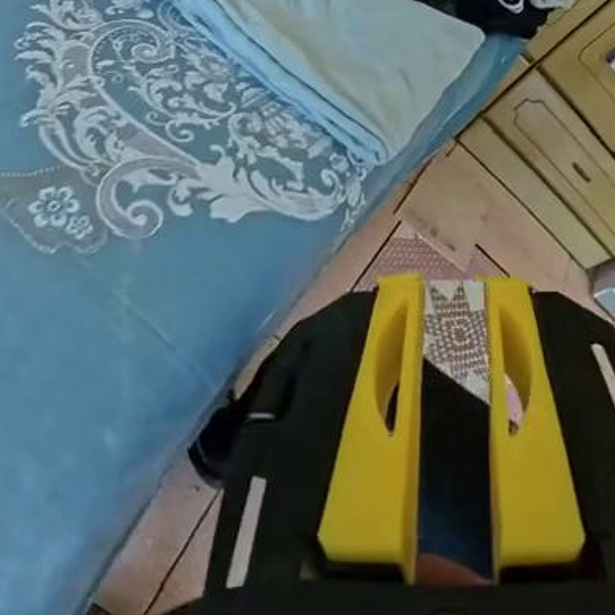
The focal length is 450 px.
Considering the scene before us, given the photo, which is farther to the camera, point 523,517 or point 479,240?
point 479,240

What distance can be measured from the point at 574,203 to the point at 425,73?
3.763 ft

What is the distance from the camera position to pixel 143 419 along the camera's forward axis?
1.015 feet

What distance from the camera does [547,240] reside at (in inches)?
58.49

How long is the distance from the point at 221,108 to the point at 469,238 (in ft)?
3.422

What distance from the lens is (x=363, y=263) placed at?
3.557ft

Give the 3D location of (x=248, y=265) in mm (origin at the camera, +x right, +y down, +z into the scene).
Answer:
(-50, -34, 375)

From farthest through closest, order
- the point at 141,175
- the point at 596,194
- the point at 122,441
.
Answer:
the point at 596,194, the point at 141,175, the point at 122,441

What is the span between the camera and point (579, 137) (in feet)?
3.754

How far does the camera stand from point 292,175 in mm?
414

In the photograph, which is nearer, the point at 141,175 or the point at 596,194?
the point at 141,175

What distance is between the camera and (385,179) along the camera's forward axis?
54.8cm

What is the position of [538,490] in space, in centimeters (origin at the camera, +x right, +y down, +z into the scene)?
(3.6, 3.1, 6.2)

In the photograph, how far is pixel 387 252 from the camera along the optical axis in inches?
44.15

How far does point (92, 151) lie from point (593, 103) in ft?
4.264

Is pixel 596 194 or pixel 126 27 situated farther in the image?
pixel 596 194

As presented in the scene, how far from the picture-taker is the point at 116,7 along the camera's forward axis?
0.410m

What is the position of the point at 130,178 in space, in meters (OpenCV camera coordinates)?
(-0.150, -0.102, 0.355)

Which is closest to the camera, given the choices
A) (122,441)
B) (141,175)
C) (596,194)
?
(122,441)

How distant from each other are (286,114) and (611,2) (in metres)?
1.038

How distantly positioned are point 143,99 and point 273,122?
129 mm

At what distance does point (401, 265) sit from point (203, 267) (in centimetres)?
84.7

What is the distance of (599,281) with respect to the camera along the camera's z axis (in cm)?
145.2
